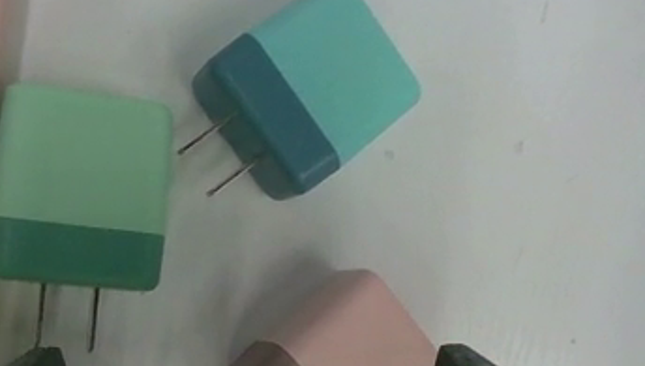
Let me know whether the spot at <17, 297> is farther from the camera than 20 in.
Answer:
no
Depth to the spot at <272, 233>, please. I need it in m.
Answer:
It's roughly 0.225 m from the lens.
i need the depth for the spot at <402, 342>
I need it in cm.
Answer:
The depth is 20.7 cm.
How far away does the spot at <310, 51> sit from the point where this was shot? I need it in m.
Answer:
Looks like 0.208 m.
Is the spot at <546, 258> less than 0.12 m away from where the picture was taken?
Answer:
no
